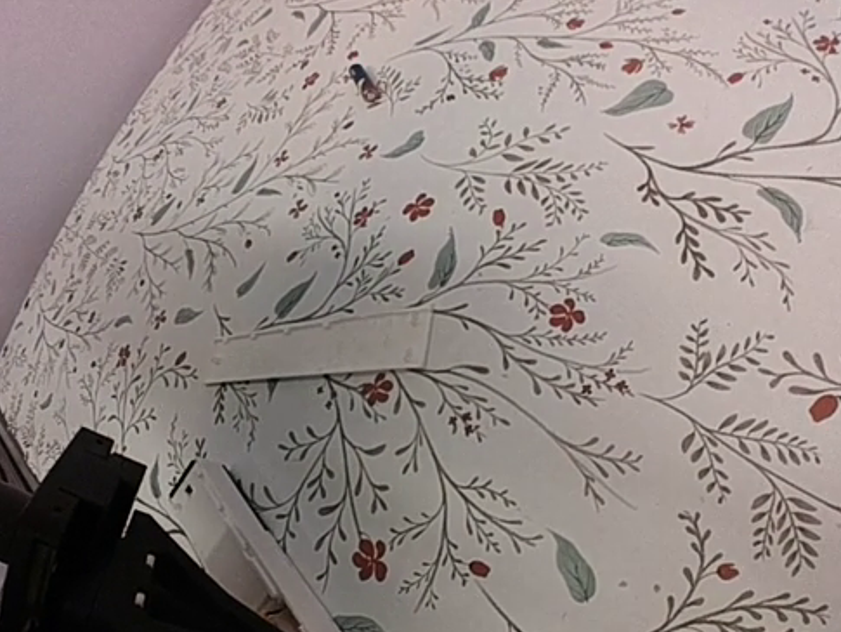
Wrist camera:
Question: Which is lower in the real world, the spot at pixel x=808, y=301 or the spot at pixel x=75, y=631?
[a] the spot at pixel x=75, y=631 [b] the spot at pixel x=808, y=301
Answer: b

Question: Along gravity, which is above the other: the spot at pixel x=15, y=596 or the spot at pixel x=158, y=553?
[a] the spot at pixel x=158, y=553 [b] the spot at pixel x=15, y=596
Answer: b

